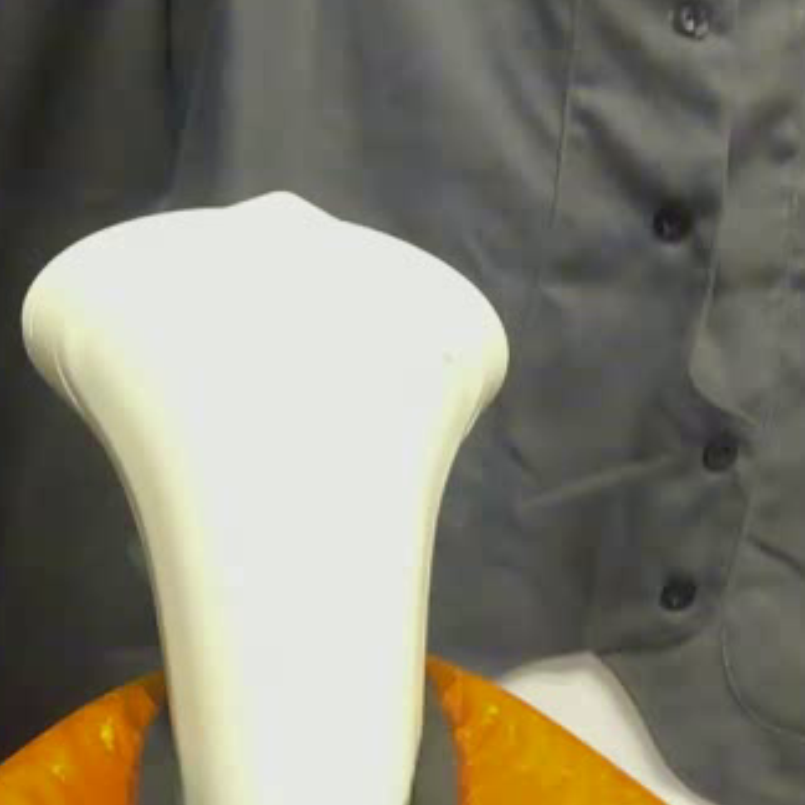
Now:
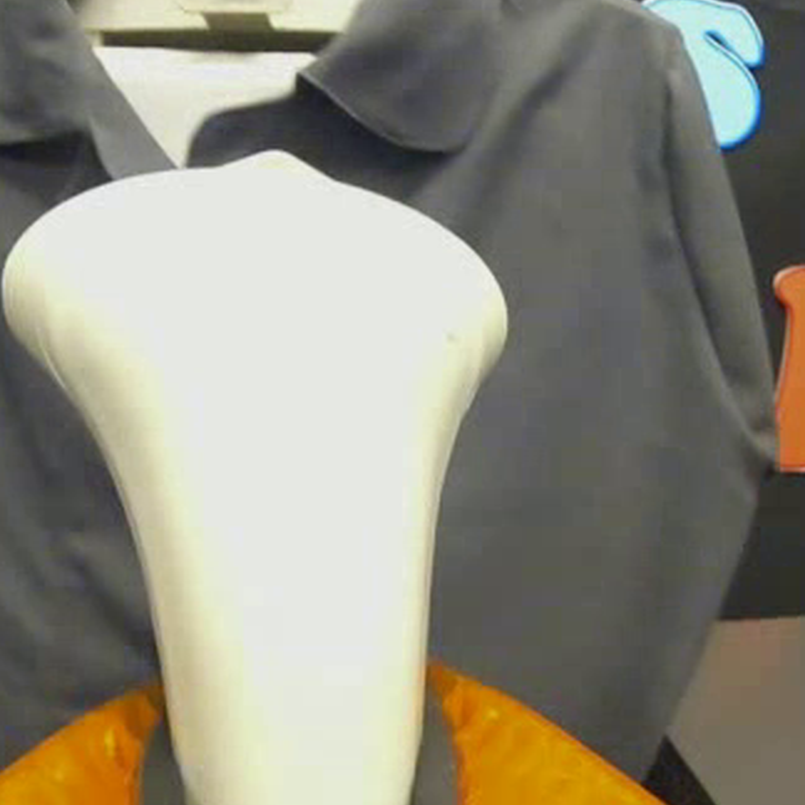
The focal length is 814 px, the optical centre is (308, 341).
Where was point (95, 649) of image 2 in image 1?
[597, 213]
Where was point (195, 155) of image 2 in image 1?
out of view
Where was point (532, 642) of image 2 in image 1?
out of view
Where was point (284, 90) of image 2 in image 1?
out of view
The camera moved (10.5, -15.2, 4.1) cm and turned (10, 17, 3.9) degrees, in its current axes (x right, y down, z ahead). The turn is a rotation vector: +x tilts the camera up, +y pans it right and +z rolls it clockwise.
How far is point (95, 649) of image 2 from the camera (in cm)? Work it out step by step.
In image 1: (597, 213)
Lens distortion: too large to triangulate
Depth by eye ≈ 30.5 cm
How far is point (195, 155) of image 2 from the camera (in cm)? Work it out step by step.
In image 1: out of view, so can't triangulate
Depth by eye ≈ 31.6 cm
